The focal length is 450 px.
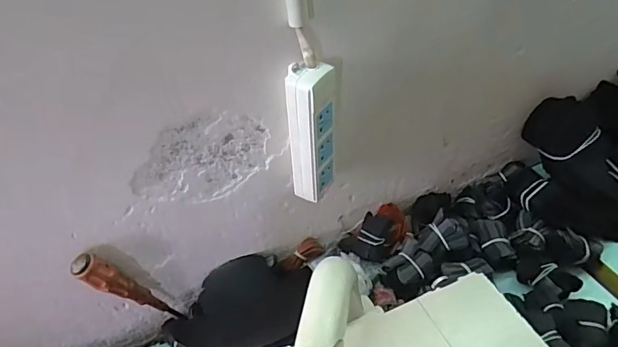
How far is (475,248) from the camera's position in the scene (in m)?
0.69

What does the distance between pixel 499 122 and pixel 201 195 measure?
47.0cm

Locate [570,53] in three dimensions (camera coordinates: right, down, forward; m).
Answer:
(0.399, -0.183, 0.680)

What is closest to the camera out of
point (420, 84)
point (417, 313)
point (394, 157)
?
point (417, 313)

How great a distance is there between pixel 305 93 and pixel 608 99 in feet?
1.73

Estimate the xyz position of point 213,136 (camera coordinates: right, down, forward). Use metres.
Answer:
(-0.107, -0.042, 0.498)

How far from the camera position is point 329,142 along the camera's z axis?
0.52 m

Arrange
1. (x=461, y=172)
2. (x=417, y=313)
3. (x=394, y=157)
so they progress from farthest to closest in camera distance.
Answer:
(x=461, y=172) > (x=394, y=157) > (x=417, y=313)

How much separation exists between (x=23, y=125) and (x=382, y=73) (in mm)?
378

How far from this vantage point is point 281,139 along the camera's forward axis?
542 mm

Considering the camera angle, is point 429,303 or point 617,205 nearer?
point 429,303

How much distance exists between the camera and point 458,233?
2.229 ft

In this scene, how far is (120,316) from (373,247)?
0.37 metres

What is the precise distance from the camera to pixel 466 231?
687 millimetres

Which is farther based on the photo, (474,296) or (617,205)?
(617,205)

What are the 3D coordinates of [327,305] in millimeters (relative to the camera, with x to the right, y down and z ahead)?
(17, 116, 391)

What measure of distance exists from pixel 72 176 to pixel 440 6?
0.44 meters

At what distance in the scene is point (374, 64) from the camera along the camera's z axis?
1.711 ft

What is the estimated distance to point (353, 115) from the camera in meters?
0.55

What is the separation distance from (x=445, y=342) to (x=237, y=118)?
1.091ft

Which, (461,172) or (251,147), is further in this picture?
(461,172)

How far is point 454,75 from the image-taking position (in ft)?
1.93

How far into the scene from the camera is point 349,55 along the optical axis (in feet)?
1.66
